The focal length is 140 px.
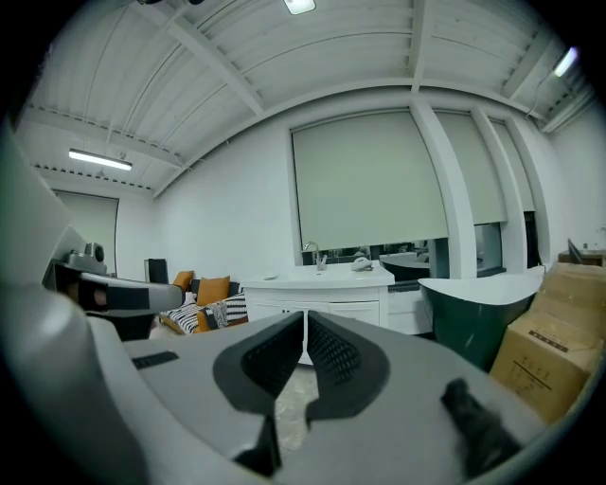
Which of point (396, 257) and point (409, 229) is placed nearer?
point (409, 229)

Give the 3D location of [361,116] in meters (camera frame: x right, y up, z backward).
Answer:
(0.719, 1.605, -1.394)

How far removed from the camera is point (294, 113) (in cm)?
151.3

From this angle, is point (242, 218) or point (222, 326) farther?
point (242, 218)

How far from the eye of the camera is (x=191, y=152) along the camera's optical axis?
6.443 feet

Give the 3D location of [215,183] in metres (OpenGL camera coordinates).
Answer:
(-1.395, 0.925, -1.934)

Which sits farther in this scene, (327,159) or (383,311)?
(327,159)

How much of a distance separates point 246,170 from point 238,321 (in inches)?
70.73

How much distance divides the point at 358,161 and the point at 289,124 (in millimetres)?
1077

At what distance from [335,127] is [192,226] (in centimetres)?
268.4

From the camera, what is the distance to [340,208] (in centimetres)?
148.2

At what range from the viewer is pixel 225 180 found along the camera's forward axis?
1.85m

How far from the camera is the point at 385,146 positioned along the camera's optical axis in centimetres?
131.1

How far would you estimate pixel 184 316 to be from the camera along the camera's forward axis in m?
1.17

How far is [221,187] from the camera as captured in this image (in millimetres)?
1875

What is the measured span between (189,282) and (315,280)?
2317mm

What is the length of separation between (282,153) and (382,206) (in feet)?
4.18

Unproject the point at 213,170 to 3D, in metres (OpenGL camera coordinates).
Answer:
(-1.499, 1.175, -1.978)

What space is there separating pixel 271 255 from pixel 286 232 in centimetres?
30.2

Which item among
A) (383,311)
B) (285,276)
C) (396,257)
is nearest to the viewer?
(383,311)

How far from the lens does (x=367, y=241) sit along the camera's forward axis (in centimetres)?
138.2

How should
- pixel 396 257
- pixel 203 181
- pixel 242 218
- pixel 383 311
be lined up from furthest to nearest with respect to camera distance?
pixel 203 181, pixel 242 218, pixel 396 257, pixel 383 311

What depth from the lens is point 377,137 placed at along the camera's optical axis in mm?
1340
